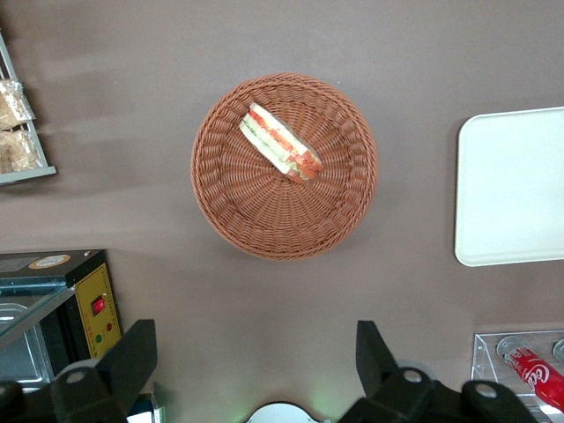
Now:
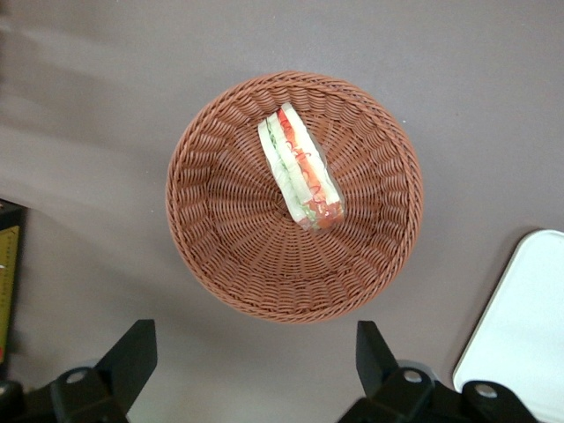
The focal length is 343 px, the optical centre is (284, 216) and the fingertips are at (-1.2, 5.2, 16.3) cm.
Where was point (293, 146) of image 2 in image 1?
[267, 128]
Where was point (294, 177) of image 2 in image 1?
[274, 147]
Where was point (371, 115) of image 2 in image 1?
[311, 88]
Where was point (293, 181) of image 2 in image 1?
[274, 150]
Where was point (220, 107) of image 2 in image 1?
[209, 123]
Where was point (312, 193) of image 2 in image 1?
[288, 152]
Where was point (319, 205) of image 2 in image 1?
[296, 158]
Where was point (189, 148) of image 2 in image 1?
[199, 159]
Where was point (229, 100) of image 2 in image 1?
[213, 116]
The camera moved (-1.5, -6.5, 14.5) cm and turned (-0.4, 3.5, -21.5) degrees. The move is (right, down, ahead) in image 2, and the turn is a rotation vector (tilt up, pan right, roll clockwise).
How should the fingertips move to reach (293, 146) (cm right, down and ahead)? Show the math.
Match in image 1: (267, 128)
Lens distortion: small
With the camera's turn undone = (267, 128) rotated by (0.4, -3.5, 21.5) degrees = (280, 121)
Disparity in y = 121 - 146 = -25 px
Pixels from centre = 121 - 216 = -95 px
Depth = (focal length * move down - pixels from centre * move ahead) / disparity = (343 * (-6.5) - (-95) * 14.5) / (-25) = (-2229.5 - (-1377.5)) / (-25) = -852 / (-25) = 34.1 cm
Right of the camera = (x - centre x) * depth / focal length = (293 - 284) * 34.1 / 343 = 0.9 cm
Down from the camera = (y - centre y) * depth / focal length = (146 - 216) * 34.1 / 343 = -7.0 cm
From the fingertips = (right, down, depth) - fingertips = (0.9, -7.0, 34.1) - (-1.2, 5.2, 16.3) = (2.1, -12.2, 17.8) cm
Would closing now pinch that exact spot? no
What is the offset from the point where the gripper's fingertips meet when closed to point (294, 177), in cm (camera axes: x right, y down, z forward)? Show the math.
Match in image 1: (274, 147)
Lens distortion: small
With the camera's turn undone = (274, 147) rotated by (0.4, -3.5, 21.5) degrees = (280, 142)
Disparity in y = 142 - 177 = -35 px
Pixels from centre = 142 - 216 = -74 px
Depth = (focal length * move down - pixels from centre * move ahead) / disparity = (343 * (-6.5) - (-74) * 14.5) / (-35) = (-2229.5 - (-1073)) / (-35) = -1156.5 / (-35) = 33.0 cm
Right of the camera = (x - centre x) * depth / focal length = (294 - 284) * 33.0 / 343 = 1.0 cm
Down from the camera = (y - centre y) * depth / focal length = (177 - 216) * 33.0 / 343 = -3.8 cm
From the fingertips = (right, down, depth) - fingertips = (1.0, -3.8, 33.0) - (-1.2, 5.2, 16.3) = (2.2, -9.0, 16.7) cm
Would closing now pinch that exact spot? no
